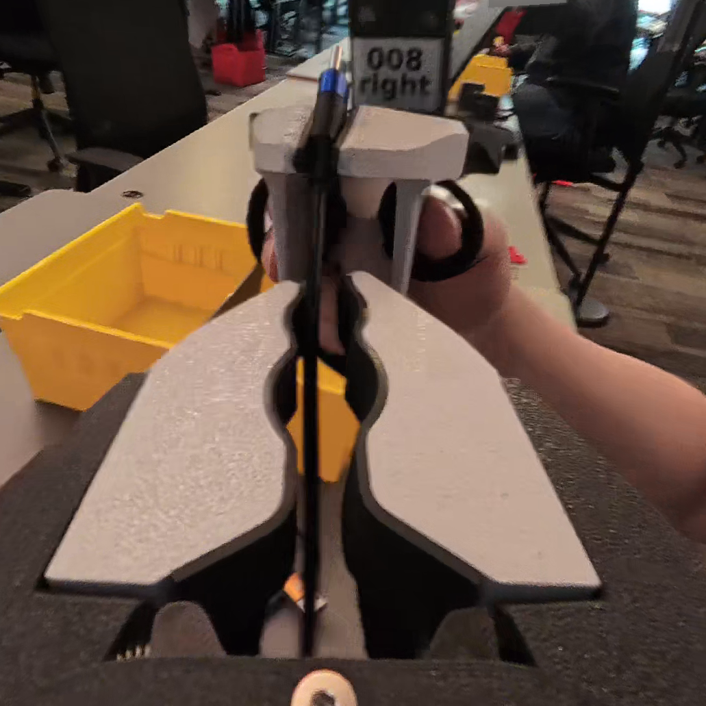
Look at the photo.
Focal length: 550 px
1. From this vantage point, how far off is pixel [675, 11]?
157.8cm.
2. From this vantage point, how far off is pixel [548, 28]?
192.4cm.
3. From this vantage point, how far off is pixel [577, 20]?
183.8cm.
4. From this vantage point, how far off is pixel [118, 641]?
5.9cm.
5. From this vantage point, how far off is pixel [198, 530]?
6.9cm.
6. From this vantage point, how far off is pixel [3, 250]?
63.5cm.
